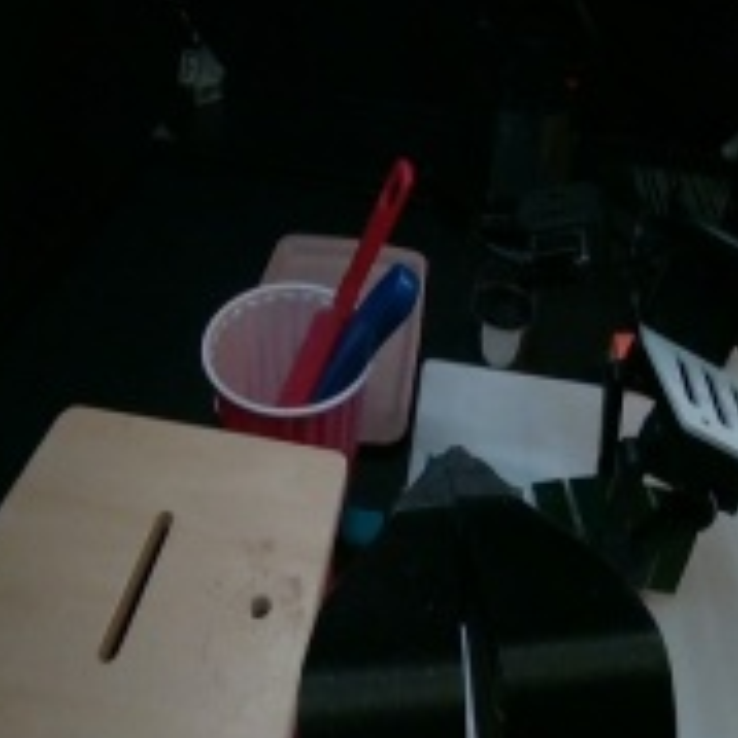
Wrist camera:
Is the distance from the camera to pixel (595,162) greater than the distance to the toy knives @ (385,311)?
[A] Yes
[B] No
[A]
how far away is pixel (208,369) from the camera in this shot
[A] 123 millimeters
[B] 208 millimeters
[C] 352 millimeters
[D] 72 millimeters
[C]
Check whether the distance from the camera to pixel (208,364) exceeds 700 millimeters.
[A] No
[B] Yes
[A]
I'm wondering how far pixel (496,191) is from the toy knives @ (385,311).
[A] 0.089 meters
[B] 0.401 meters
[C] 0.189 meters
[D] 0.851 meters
[B]
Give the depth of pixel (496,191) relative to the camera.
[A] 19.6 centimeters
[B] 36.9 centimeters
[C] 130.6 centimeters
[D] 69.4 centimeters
[D]
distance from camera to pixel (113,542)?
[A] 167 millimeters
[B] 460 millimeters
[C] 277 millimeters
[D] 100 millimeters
[C]
